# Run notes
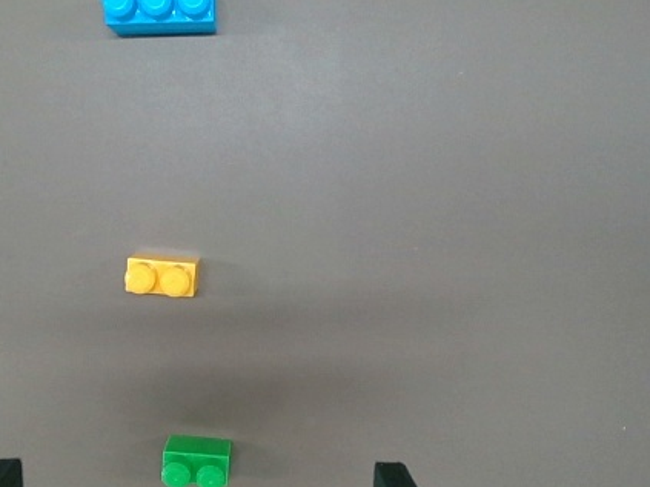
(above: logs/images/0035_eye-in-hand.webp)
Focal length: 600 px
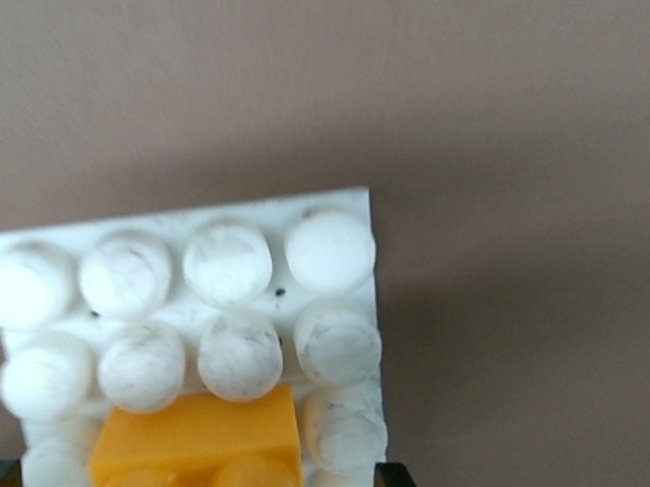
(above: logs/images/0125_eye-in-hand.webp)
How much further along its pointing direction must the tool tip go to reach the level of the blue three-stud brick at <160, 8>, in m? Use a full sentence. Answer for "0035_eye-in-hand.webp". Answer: The blue three-stud brick at <160, 8> lies ahead of the gripper tips, along the gripper axis, by 0.362 meters.
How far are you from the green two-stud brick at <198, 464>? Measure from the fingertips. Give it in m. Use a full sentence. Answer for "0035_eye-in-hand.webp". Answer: The straight-line distance between the gripper tips and the green two-stud brick at <198, 464> is 0.420 meters.
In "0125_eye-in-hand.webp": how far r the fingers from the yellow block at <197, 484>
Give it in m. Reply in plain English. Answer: Straight-line range from the fingertips to the yellow block at <197, 484>: 0.014 meters.
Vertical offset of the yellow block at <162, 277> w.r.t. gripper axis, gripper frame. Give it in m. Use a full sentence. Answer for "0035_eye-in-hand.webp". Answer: To bring the jaws onto the yellow block at <162, 277> vertically in the wrist view, the gripper should travel 0.007 meters up.
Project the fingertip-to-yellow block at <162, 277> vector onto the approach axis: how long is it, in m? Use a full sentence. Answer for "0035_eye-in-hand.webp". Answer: The forward distance from the fingertips along the tool axis to the yellow block at <162, 277> is 0.366 meters.
